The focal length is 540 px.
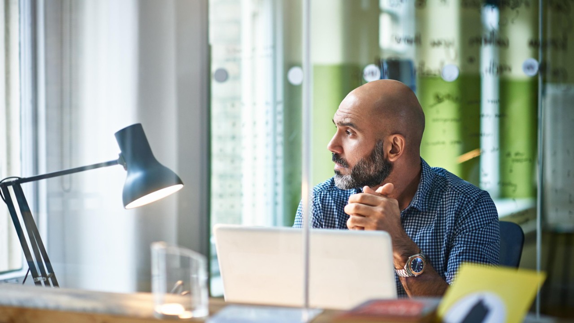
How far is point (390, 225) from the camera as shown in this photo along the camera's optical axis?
4.36 feet

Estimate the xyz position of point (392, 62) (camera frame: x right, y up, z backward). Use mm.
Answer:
(583, 548, -2980)

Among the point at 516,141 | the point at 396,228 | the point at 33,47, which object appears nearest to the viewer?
the point at 396,228

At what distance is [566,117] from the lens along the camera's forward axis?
2.63 m

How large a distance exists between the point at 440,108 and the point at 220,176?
4.10 feet

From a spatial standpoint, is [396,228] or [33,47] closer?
[396,228]

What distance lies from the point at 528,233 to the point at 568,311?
1.00 m

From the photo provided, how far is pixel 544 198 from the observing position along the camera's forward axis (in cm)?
276

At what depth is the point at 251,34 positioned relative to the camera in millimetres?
3143

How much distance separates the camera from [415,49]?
2.96 meters

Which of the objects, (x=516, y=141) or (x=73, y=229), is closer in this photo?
(x=73, y=229)

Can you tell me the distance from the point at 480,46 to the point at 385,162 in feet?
4.59

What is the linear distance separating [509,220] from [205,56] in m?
1.78

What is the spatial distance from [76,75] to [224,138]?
1.28 metres

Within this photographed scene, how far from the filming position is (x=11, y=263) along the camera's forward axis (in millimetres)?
1593

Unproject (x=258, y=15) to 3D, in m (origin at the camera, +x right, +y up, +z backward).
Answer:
(-0.17, 0.87, -3.24)

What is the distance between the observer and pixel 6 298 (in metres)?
1.02

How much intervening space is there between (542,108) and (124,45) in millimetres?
2087

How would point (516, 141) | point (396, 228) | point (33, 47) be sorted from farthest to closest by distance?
point (516, 141), point (33, 47), point (396, 228)

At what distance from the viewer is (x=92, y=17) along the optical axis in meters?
1.73

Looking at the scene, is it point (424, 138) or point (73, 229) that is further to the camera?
point (424, 138)

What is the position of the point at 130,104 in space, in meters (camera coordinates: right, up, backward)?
(-0.50, 0.18, -1.73)

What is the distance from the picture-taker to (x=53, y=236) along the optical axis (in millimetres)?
1691
